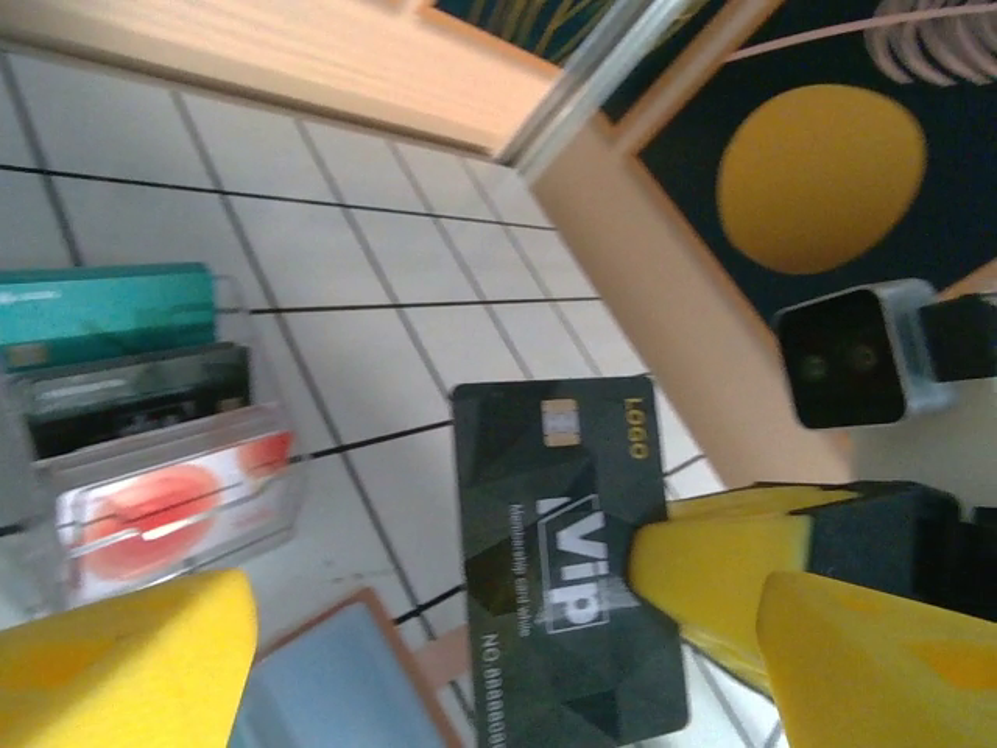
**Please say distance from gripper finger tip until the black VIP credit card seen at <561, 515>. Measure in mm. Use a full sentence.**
Distance from the claw tips to the black VIP credit card seen at <561, 515> is estimated at 51 mm.

